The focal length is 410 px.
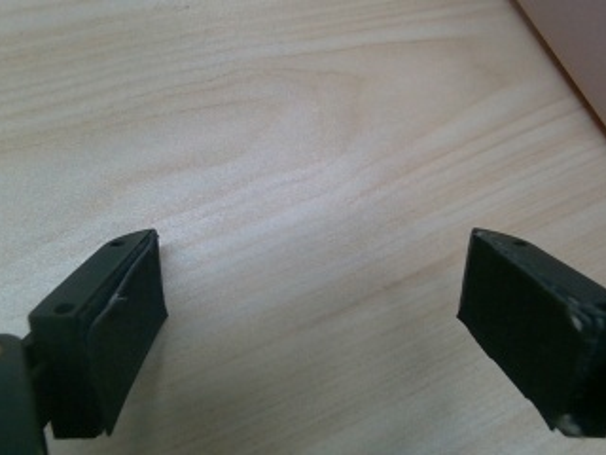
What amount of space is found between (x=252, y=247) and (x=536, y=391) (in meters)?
0.07

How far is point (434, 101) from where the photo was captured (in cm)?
13.6

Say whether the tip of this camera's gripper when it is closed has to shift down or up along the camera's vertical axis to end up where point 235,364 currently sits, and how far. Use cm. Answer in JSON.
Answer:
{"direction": "down", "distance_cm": 2.7}

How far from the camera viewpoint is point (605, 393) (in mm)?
68

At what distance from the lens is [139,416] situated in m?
0.09

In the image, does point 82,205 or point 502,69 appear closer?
point 82,205

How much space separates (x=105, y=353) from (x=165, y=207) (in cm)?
5.0

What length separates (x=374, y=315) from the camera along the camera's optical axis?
115 millimetres

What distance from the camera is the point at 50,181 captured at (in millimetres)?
100

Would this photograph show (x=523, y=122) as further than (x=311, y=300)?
Yes

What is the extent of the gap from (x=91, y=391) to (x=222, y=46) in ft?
0.33

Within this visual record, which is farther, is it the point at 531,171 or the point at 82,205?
the point at 531,171

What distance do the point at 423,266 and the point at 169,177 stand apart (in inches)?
3.00

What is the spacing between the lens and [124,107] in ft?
0.36

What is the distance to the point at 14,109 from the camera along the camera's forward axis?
0.10 meters

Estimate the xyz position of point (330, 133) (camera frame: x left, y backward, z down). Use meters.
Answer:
(-0.008, -0.124, -0.028)

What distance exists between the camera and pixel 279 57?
4.93 inches

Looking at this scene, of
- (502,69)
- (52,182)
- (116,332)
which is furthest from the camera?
(502,69)

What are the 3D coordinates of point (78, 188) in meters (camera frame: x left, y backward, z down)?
(0.058, -0.102, -0.010)

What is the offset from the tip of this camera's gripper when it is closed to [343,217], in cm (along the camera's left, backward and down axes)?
(-1.0, -0.5, -1.1)

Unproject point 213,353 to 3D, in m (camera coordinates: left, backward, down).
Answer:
(0.023, -0.102, 0.032)

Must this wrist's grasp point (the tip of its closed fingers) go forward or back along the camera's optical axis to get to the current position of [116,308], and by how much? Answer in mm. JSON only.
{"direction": "back", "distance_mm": 46}

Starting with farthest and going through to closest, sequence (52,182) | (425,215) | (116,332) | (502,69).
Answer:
(502,69) > (425,215) > (52,182) > (116,332)

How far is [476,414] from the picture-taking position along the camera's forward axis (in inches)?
4.56

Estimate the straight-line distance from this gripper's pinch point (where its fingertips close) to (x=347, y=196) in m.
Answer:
0.02

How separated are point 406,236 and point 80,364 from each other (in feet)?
0.30

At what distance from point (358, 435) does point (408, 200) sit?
2.62 inches
